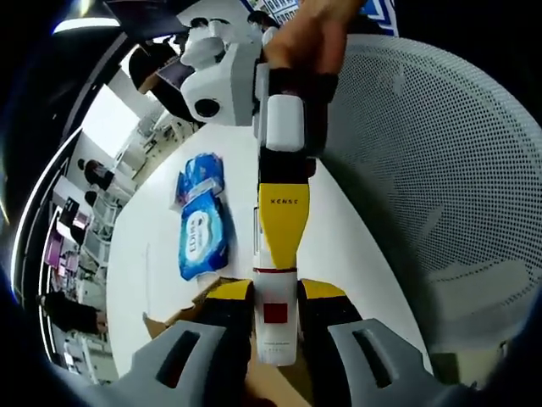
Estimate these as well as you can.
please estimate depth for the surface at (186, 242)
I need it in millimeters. The surface at (186, 242) sits about 328 mm away.
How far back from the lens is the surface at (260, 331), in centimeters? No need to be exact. Depth: 9 cm.
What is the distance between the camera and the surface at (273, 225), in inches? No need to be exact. 4 in, roughly.
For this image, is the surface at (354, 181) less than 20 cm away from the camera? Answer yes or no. no
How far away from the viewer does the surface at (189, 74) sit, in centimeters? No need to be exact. About 70 cm.
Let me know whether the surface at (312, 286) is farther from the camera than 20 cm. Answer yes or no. no
